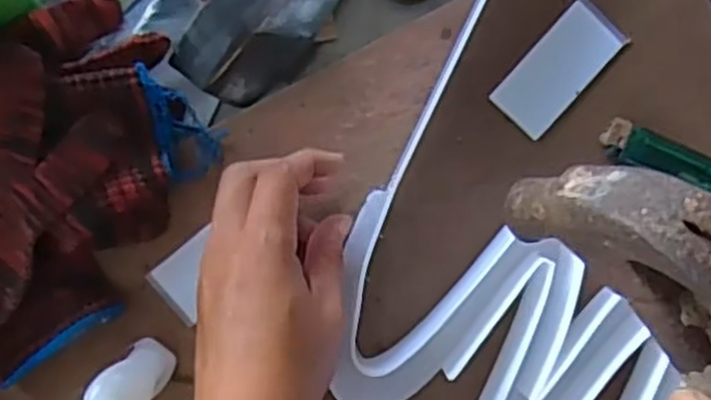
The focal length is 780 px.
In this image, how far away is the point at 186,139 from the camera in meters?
0.449

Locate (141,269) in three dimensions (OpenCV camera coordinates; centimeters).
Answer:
(-11.9, 3.9, 45.2)

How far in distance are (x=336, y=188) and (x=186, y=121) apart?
0.314 ft

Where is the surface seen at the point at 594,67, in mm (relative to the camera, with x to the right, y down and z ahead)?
(141, -78, 455)

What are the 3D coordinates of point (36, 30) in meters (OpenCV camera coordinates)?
(-0.161, -0.086, 0.417)

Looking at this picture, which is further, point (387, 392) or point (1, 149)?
point (387, 392)

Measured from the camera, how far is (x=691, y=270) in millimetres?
246

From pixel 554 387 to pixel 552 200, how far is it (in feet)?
0.549

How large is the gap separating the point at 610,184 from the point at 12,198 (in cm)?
30.8

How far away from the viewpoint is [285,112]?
455 mm

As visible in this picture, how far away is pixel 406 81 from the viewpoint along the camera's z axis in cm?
45.7

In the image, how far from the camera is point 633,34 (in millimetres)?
456

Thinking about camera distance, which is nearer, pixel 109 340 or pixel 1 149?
pixel 1 149

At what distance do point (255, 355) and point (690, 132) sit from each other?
28.5 centimetres

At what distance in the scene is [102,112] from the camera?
415 millimetres

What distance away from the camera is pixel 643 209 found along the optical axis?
0.854 ft

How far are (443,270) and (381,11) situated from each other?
0.161 metres

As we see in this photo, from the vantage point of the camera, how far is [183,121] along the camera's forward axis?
460mm

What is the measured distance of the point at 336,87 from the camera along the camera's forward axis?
1.499ft

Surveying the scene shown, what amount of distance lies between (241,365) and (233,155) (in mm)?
131
